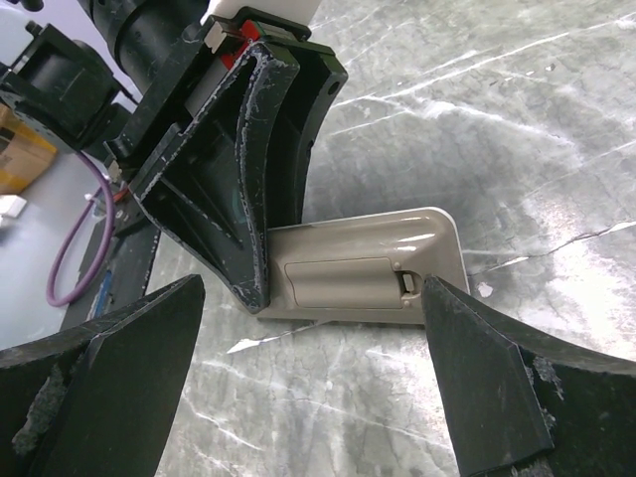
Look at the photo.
For the spot at (x=536, y=183) versus the spot at (x=254, y=325), closer to the camera is the spot at (x=536, y=183).
Relative to the camera, the spot at (x=402, y=86) is deeper than the spot at (x=364, y=229) by 101 mm.
The camera is separated from the spot at (x=603, y=155) by 167 mm.
The spot at (x=183, y=233) lies at roughly 193 mm from the camera.
The z-distance from the camera to the spot at (x=421, y=329) is 174 mm.
